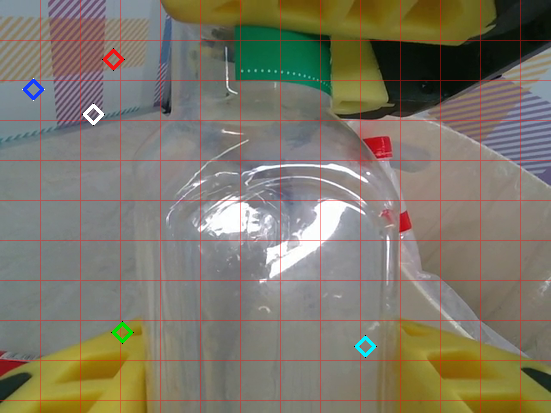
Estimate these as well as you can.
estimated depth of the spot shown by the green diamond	3.1 in
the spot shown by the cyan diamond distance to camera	2.8 in
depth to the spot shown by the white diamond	24.6 in
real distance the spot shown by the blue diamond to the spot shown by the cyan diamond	24.3 in
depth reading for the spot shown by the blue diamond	20.0 in
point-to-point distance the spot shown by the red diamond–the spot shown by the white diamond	4.3 in
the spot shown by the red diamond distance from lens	23.2 in
